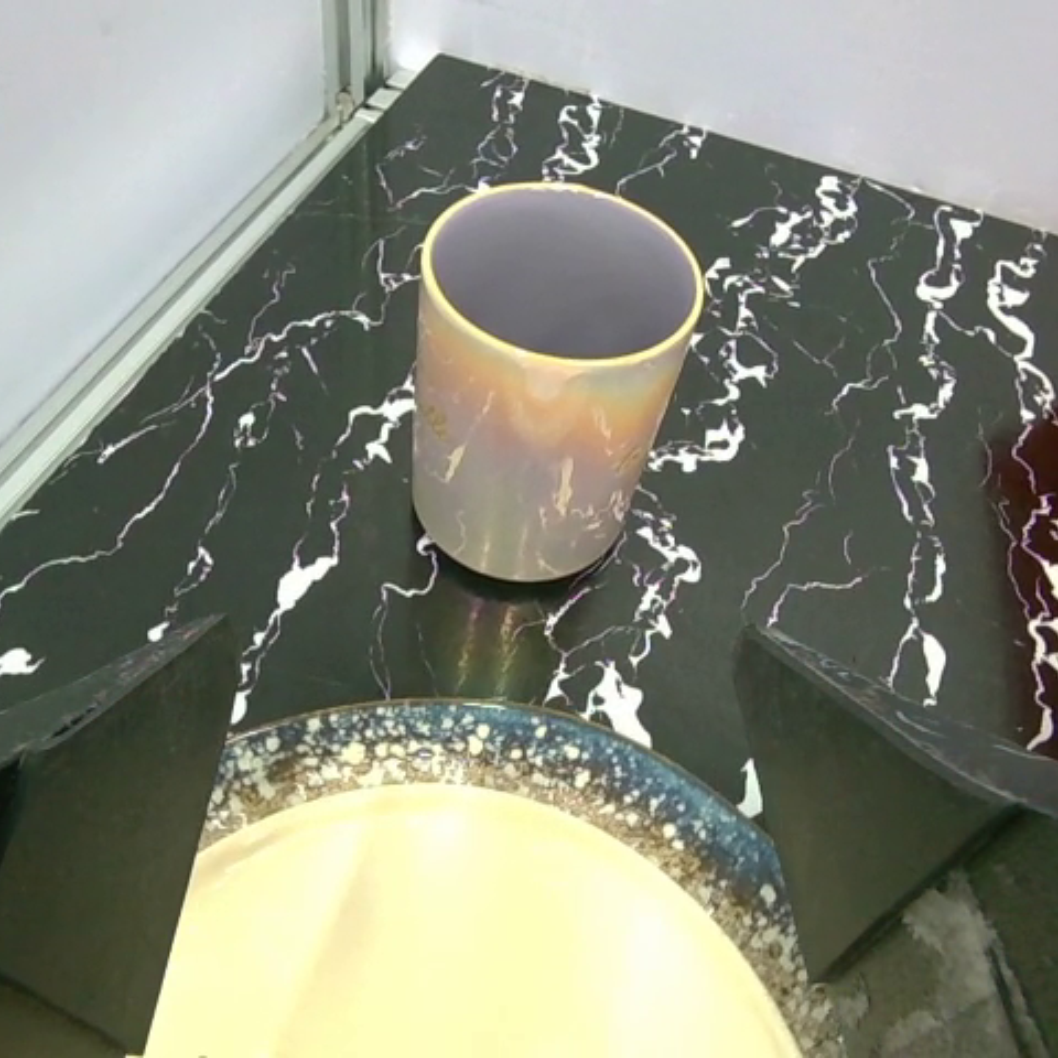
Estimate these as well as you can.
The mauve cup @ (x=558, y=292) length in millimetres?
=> 135 mm
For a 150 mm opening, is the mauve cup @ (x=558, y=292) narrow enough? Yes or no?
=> Yes
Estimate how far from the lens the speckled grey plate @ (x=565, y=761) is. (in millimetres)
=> 274 mm
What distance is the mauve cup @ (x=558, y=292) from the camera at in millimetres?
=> 303 mm
